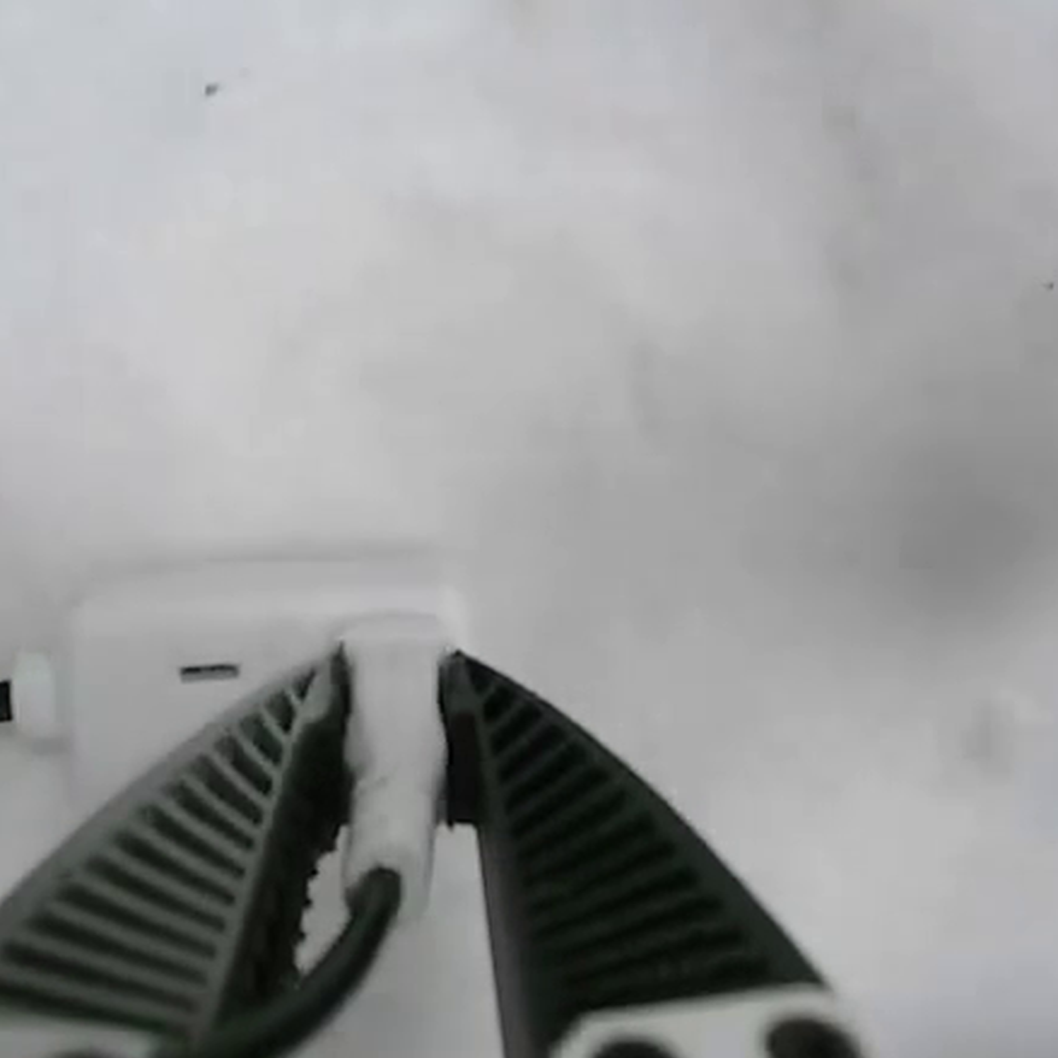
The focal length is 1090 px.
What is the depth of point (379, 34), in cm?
13.4
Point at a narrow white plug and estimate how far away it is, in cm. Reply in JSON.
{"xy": [396, 738], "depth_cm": 11.9}
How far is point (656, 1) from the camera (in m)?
0.135
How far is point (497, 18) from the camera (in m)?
0.134
